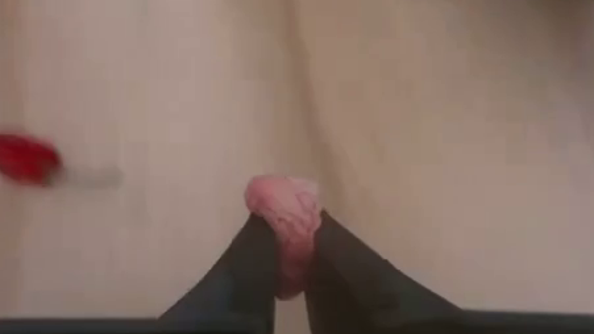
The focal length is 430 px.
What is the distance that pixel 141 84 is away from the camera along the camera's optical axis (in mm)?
179

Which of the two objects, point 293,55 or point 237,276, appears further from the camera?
point 293,55

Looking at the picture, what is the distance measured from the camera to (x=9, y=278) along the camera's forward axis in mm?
151

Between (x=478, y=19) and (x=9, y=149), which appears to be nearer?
(x=9, y=149)

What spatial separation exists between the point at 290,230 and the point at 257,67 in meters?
0.11

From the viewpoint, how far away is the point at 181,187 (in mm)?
169

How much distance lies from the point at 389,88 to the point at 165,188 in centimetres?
10.5

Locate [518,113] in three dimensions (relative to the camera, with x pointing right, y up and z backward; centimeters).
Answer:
(9.4, 2.3, -19.5)

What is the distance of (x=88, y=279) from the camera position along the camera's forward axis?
15.5 cm

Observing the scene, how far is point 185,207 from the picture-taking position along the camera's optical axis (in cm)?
16.7

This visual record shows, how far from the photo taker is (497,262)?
175mm

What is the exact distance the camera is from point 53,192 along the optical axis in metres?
0.16

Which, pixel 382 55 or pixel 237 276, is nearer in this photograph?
pixel 237 276

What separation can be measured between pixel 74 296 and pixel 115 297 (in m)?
0.01

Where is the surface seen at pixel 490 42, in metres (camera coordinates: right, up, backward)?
(0.088, 0.057, -0.204)

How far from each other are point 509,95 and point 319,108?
84 mm

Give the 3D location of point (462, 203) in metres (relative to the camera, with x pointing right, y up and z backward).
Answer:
(0.066, -0.014, -0.180)

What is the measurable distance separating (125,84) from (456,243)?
0.15m

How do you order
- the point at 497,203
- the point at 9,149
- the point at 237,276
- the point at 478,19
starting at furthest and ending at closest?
the point at 478,19 > the point at 497,203 > the point at 9,149 > the point at 237,276

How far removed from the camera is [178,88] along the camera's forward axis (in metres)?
0.18

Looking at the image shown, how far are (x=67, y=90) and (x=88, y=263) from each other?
2.99 inches

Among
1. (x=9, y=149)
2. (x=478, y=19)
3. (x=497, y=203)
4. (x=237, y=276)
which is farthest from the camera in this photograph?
(x=478, y=19)

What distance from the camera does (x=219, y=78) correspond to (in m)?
0.18
